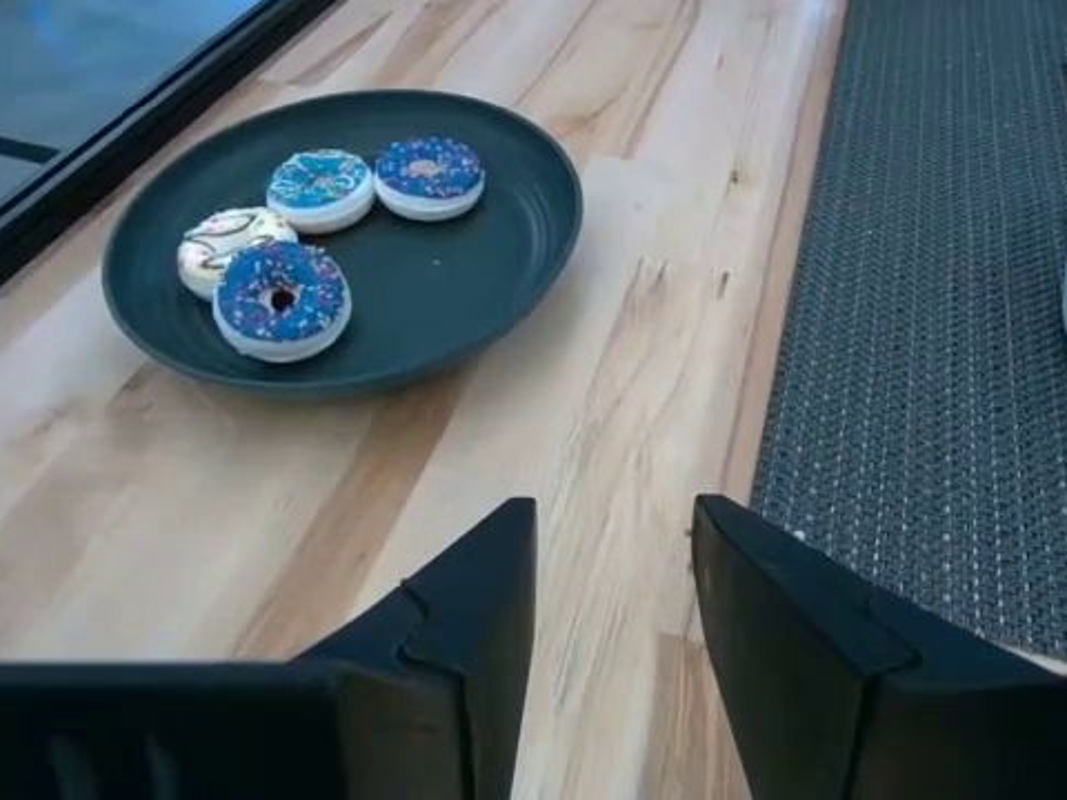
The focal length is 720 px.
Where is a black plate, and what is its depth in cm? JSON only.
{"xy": [507, 247], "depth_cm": 30.9}
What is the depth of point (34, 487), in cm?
24.8
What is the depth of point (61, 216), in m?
0.339
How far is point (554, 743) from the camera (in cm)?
18.9
